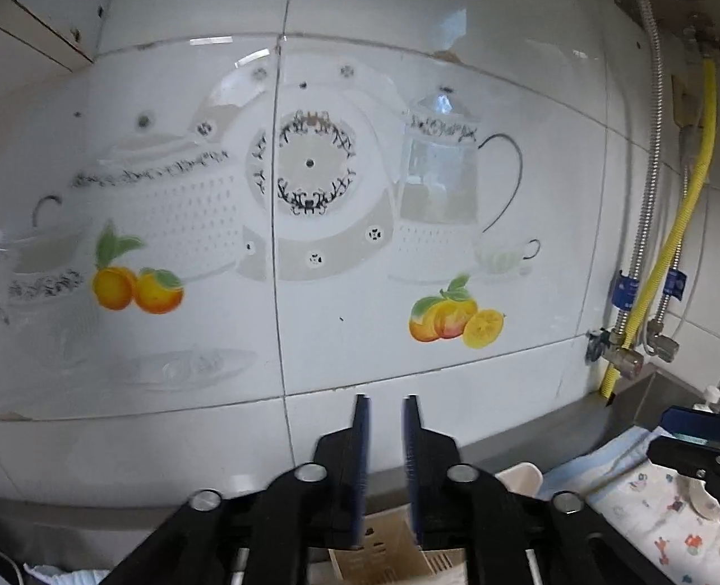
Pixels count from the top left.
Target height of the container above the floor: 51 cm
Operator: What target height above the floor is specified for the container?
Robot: 51 cm
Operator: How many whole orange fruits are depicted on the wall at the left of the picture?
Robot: Two
Operator: farther from camera: the spot at pixel x=151, y=374 or the spot at pixel x=529, y=292?
Robot: the spot at pixel x=529, y=292
Operator: For this image, determine the depth of the point located at x=377, y=562.
Robot: 242 millimeters
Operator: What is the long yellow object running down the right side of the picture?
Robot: A flexible hose
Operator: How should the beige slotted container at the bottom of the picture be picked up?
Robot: Grip it gently by its rim
Operator: How far is the point located at x=377, y=562 away from the spot at pixel x=290, y=59?
Robot: 396 millimeters
